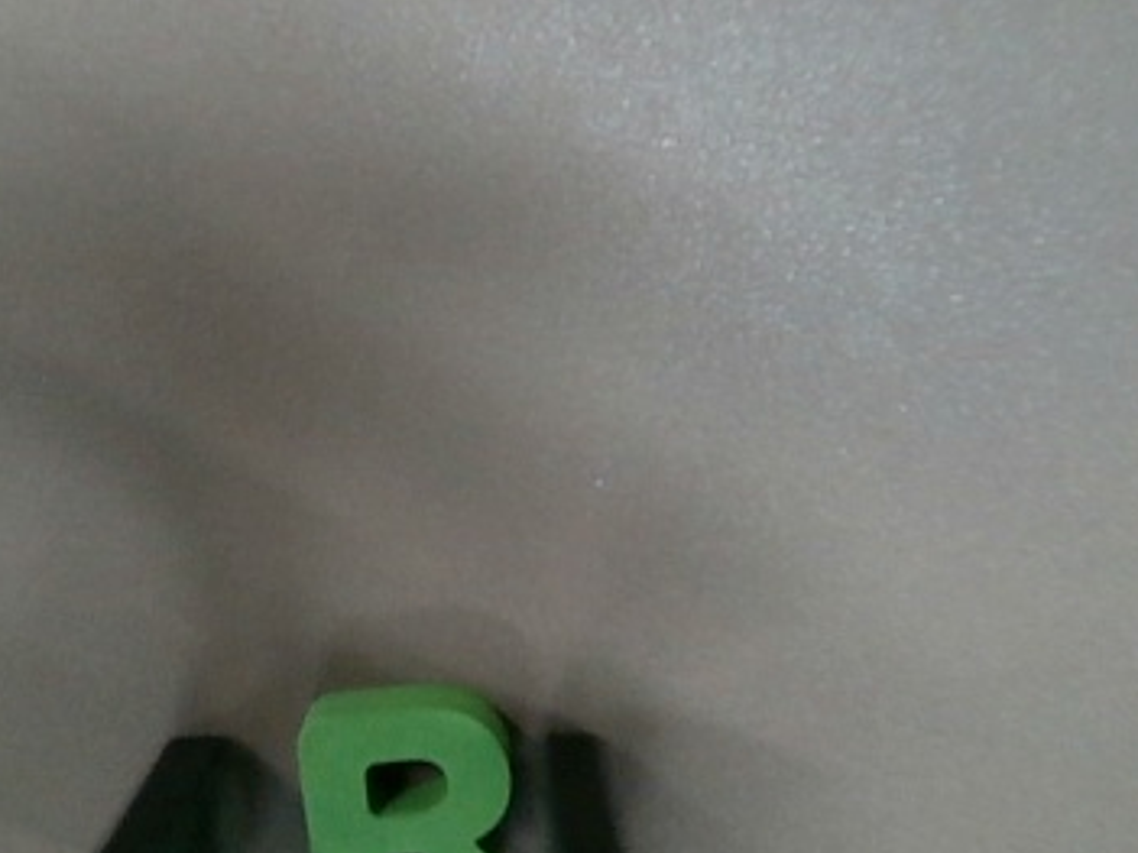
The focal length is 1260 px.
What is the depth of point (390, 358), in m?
0.146
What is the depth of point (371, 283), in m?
0.145
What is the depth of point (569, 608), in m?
0.151
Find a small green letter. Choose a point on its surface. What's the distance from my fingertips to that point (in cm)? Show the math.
Where the fingertips would meet: at (381, 796), depth ~ 16.4 cm
Small green letter: at (403, 763), depth ~ 15.1 cm
Ahead = object depth - fingertip depth = 15.1 - 16.4 = -1.3 cm
Right of the fingertips ~ 0.4 cm
Down from the fingertips ~ -0.8 cm
Total distance = sqrt(ahead**2 + right**2 + down**2) = sqrt((-1.3)**2 + 0.4**2 + (-0.8)**2) = 1.6 cm
